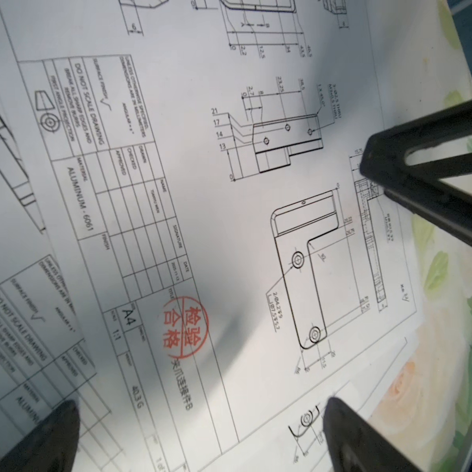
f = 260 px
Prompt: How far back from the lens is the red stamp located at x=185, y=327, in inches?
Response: The red stamp located at x=185, y=327 sits about 4.4 in away.

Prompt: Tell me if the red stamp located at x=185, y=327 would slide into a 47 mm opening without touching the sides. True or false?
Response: True.

